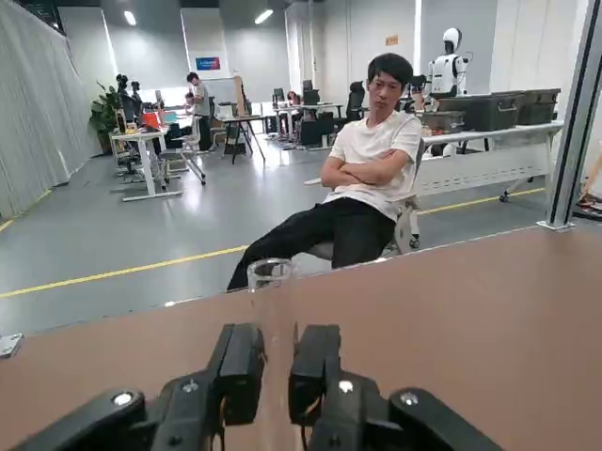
**Is the grey floor located at <114, 236> in front of point <0, 286>, as seen from the camera? Return JSON.**
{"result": false}

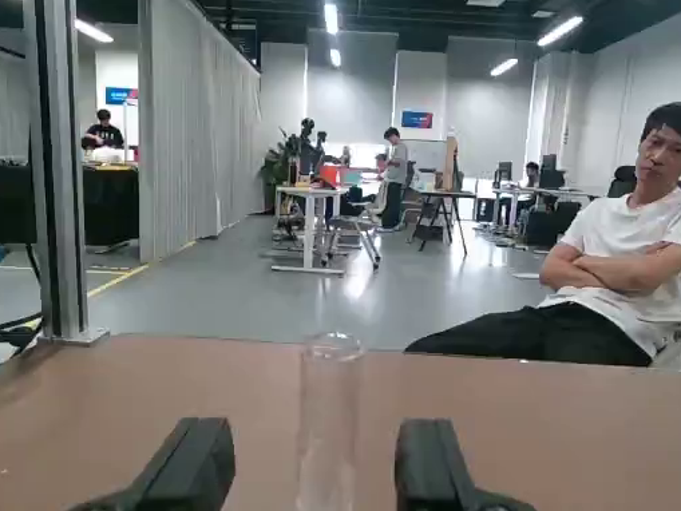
**Is point <670, 486> in front of point <40, 262>, as seen from the camera? Return JSON.**
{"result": true}

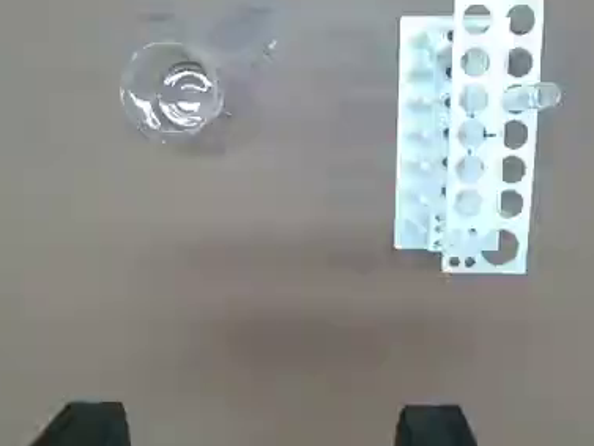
**Is point <320, 210> in front of the rack located at <470, 134>, as seen from the camera? Return JSON.**
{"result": false}

